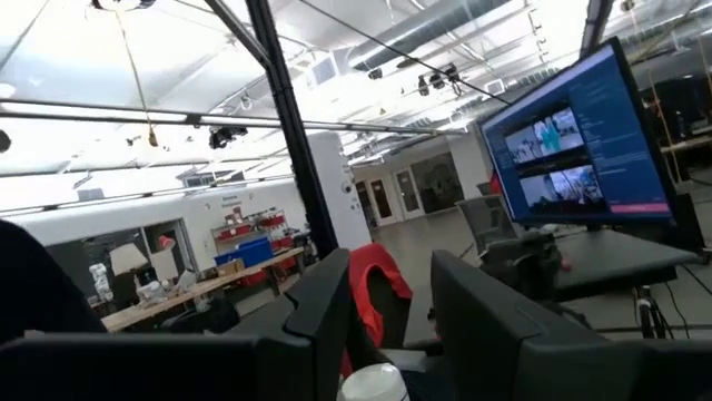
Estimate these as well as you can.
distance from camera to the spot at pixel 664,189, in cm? Around 74.6cm.
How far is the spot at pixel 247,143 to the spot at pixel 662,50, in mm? Around 5594mm.
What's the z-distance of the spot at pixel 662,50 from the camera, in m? Around 4.585m.
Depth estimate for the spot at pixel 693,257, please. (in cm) Around 88.2cm.
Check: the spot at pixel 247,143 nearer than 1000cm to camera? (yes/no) Yes.
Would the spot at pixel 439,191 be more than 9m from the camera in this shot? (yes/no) No.
